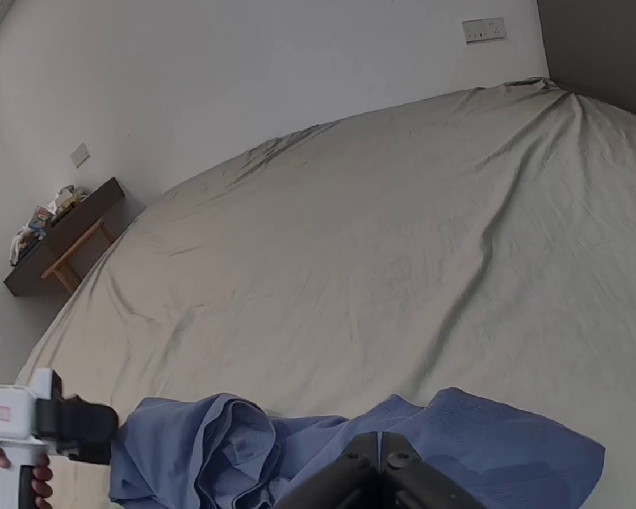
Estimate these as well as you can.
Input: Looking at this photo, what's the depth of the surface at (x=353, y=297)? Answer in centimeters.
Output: ~38.2 centimeters
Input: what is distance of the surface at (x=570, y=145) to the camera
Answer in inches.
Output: ~19.2 inches
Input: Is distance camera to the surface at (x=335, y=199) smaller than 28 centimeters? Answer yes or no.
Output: no
